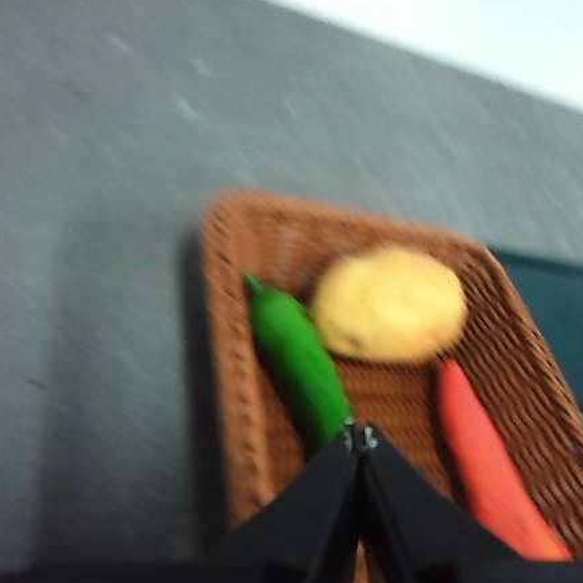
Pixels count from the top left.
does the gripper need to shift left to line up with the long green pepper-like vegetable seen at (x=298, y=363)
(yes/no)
Yes.
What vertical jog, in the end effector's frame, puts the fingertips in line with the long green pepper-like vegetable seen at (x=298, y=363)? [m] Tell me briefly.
The gripper should go 0.054 m down.
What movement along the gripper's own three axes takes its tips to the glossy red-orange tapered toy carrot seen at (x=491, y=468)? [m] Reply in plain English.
0.067 m right, 0.108 m down and 0.149 m forward from the fingertips.
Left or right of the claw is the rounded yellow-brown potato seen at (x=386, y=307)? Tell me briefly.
Looks like right.
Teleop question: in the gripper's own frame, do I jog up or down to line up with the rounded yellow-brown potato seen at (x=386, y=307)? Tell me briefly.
The gripper should go down.
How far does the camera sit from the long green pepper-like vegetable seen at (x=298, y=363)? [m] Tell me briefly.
0.301 m, roughly.
